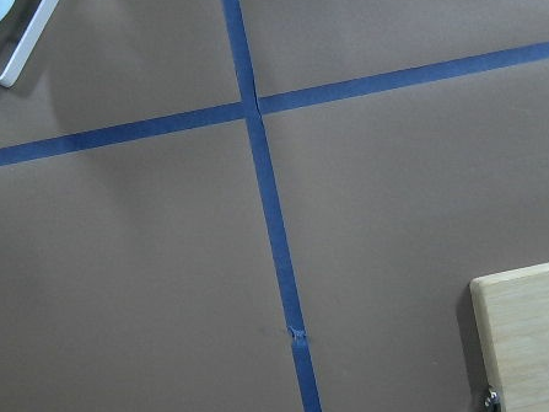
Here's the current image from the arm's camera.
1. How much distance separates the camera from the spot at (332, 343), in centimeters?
32.8 centimeters
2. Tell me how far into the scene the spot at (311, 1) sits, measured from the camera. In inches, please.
13.3 inches
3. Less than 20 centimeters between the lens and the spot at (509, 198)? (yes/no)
No
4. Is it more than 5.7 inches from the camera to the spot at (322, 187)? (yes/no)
Yes
